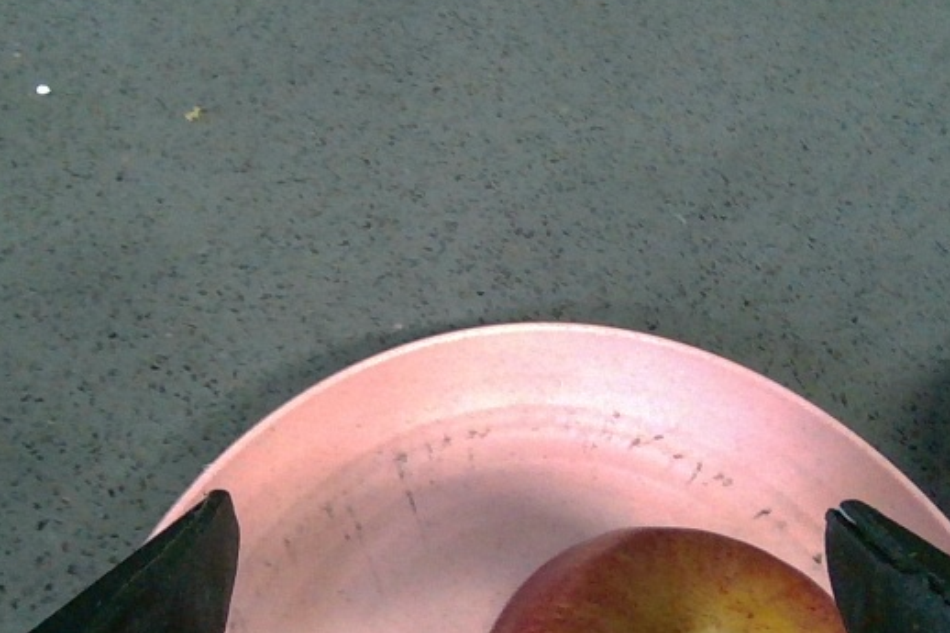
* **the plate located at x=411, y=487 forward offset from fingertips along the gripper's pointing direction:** 81 millimetres.
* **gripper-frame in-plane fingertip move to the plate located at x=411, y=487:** Left 21 millimetres and down 60 millimetres.
